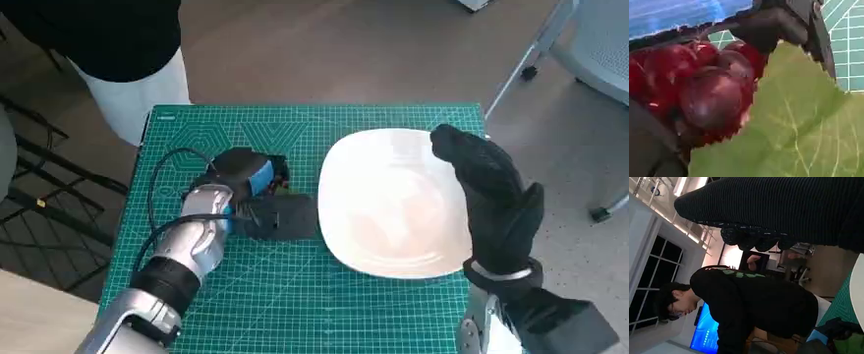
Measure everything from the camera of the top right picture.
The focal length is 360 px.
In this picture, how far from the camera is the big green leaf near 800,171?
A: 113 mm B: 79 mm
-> B
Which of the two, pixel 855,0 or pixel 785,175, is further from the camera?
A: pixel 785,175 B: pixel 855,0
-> B
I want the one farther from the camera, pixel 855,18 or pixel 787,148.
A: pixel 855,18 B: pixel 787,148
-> A
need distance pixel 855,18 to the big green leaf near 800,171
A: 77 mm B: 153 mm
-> B
